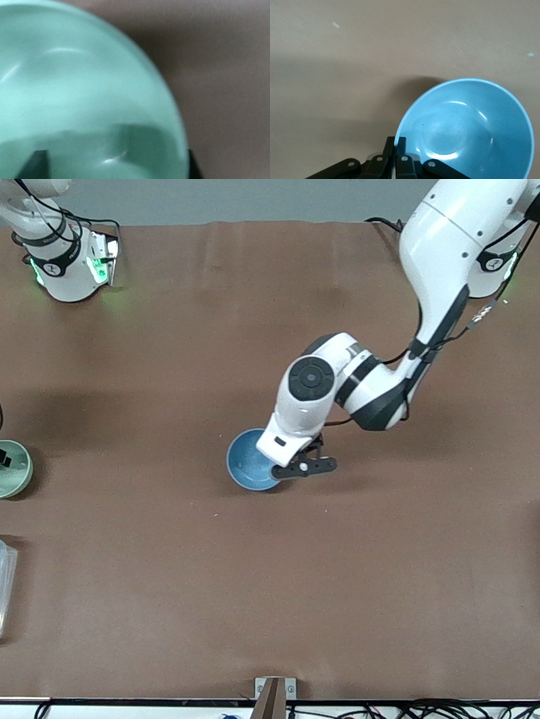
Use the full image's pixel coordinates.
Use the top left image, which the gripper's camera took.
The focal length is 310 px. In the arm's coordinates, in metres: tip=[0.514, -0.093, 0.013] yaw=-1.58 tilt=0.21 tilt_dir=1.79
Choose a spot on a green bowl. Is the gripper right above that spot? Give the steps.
Green bowl: pixel (37, 113)
Going straight down, the gripper lands at: (117, 152)
Error right in the picture ≈ -0.049 m
Error up in the picture ≈ 0.020 m
Picture right, in the arm's axes = (cos(yaw), sin(yaw)) = (cos(-1.58), sin(-1.58)) = (-0.009, -1.000)
Picture up, in the arm's axes = (-sin(yaw), cos(yaw)) = (1.000, -0.009)
Move = error right × picture right + error up × picture up = -0.049 × (-0.009, -1.000) + 0.020 × (1.000, -0.009) = (0.020, 0.049) m
Goal = tip + move = (0.514, -0.093) + (0.020, 0.049) = (0.534, -0.044) m
Length of the move = √(0.020² + 0.049²) = 0.053 m
Lined up (within 0.02 m)? 0.053 ≥ 0.02, so no
